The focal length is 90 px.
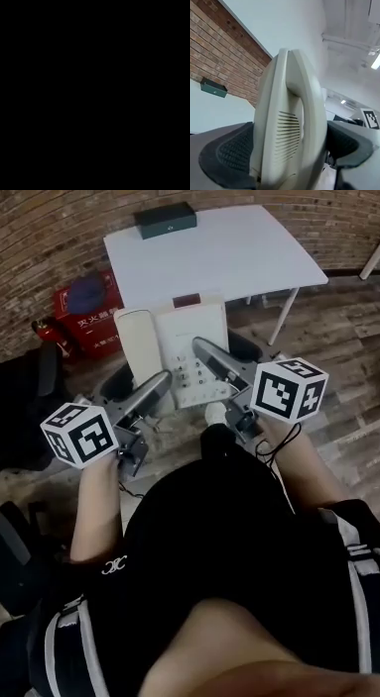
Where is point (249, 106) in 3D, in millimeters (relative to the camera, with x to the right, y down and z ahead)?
(-457, 155, 1127)

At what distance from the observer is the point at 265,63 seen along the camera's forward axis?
3.940 feet

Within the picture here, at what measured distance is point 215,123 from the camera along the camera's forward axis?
1.647 ft

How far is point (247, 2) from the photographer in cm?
49.0

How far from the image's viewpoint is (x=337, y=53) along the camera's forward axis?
98.09 inches

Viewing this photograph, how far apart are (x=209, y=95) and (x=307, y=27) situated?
1.687m

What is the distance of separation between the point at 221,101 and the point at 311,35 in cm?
177.6

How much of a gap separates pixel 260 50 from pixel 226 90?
2.063 feet

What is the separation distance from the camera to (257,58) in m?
1.062

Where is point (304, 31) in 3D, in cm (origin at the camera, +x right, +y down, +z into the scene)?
(31.5, -104.5, 123.7)

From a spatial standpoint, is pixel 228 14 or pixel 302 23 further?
pixel 302 23

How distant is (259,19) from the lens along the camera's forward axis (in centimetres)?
66.0

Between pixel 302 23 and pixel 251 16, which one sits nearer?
pixel 251 16

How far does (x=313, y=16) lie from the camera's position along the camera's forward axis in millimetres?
1193

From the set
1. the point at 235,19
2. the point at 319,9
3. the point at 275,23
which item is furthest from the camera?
the point at 319,9

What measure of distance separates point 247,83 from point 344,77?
11.521 feet

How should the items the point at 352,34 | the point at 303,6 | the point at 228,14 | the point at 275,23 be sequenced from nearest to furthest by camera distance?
the point at 228,14 → the point at 275,23 → the point at 303,6 → the point at 352,34

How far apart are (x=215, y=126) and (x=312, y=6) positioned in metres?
2.000

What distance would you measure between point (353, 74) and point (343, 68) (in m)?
0.474

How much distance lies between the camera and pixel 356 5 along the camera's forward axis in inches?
34.30

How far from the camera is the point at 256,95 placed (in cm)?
138.1

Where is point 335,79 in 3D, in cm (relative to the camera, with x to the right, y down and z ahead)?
(203.5, -56.8, 328.8)

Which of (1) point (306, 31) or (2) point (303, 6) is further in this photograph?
(1) point (306, 31)
